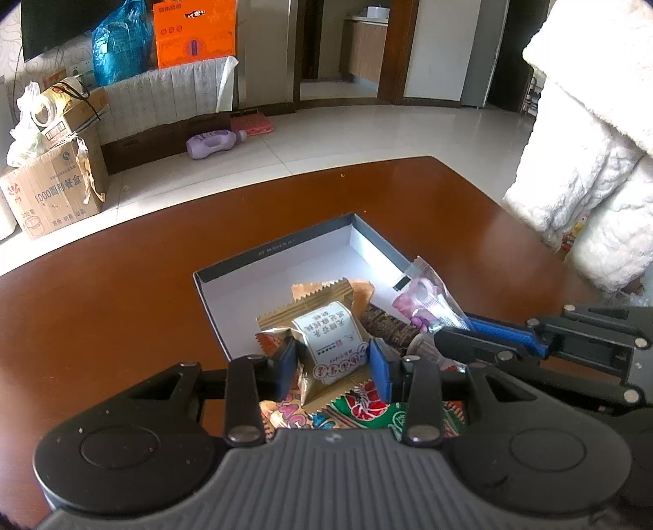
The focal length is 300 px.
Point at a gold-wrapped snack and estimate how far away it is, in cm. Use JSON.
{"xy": [320, 321], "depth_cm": 13.7}
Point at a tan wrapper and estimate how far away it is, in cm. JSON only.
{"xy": [318, 394], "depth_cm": 13.8}
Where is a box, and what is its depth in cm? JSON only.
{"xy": [245, 285], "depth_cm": 28.6}
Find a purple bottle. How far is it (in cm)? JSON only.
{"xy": [200, 146], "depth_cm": 134.9}
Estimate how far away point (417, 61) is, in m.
2.06
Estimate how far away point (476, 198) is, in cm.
44.9
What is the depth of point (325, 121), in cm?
184.6
